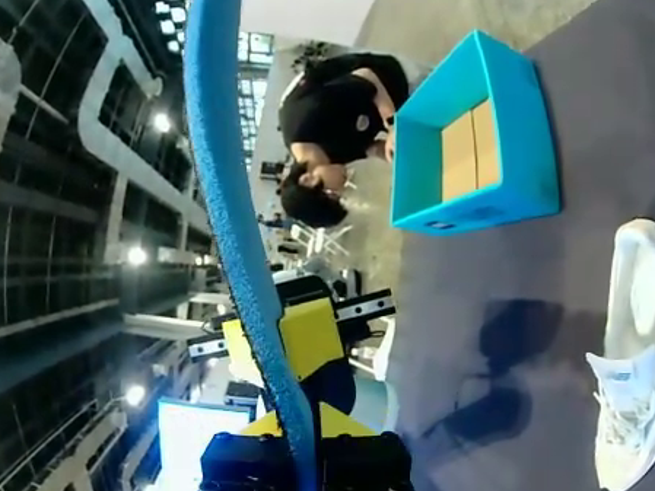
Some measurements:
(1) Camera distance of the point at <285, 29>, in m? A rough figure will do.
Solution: It's roughly 4.87 meters from the lens.
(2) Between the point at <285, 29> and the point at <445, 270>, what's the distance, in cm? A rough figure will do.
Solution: Best guess: 610 centimeters.
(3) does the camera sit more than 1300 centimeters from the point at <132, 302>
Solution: No
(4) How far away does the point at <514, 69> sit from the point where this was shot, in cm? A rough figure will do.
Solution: The depth is 38 centimeters.
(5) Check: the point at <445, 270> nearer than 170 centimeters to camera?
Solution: Yes
